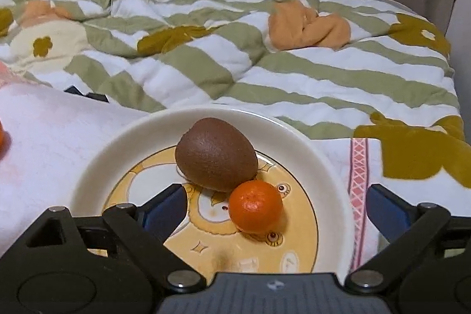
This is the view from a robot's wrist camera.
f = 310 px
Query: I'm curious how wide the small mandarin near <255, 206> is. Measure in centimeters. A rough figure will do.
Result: About 4 cm.
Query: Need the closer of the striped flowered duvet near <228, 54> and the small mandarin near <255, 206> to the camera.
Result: The small mandarin.
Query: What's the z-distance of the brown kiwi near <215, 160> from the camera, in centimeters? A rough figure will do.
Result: About 22 cm.
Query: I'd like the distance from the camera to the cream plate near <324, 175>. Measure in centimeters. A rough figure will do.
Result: About 22 cm.
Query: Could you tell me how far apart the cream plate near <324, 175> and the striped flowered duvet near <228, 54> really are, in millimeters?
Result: About 479 mm.
